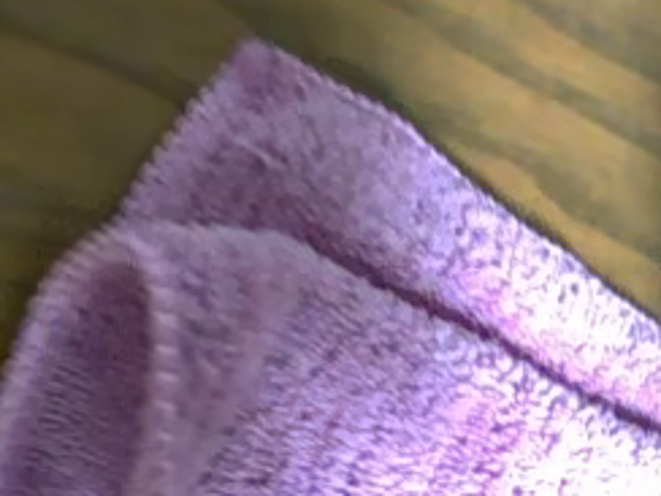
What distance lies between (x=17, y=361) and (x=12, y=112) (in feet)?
0.105

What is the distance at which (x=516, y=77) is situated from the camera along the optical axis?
0.157 metres

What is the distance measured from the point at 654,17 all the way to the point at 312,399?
10.0 cm

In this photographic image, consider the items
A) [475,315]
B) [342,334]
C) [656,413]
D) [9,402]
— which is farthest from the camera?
[656,413]

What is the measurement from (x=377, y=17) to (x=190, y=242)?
0.160 feet

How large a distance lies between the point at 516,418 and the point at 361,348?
0.115 ft

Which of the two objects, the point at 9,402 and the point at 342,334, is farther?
the point at 342,334

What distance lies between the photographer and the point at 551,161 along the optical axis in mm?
163

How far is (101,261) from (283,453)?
0.125 feet

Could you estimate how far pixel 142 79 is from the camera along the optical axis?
120 mm

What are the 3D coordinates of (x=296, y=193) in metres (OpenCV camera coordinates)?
(-0.005, -0.008, 0.132)

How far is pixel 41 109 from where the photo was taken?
0.370ft

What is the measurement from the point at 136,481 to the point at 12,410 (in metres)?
0.019

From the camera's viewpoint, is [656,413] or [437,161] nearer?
[437,161]

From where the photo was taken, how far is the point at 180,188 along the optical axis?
12.3 cm

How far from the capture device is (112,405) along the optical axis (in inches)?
4.47

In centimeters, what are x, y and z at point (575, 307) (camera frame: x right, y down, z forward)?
(4.3, 1.1, 16.3)

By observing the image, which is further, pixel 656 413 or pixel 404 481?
pixel 656 413

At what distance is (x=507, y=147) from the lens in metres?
0.157

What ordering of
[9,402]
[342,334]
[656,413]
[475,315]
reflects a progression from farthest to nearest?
[656,413] → [475,315] → [342,334] → [9,402]

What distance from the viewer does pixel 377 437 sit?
13.4cm

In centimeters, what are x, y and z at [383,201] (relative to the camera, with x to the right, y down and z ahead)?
(0.8, -0.7, 14.0)

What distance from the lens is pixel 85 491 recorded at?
0.112m
